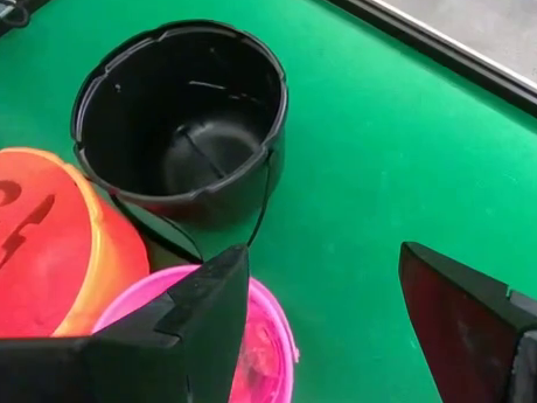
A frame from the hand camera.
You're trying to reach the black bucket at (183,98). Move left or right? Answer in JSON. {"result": "left"}
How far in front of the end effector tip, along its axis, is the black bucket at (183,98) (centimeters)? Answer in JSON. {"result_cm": 31.9}
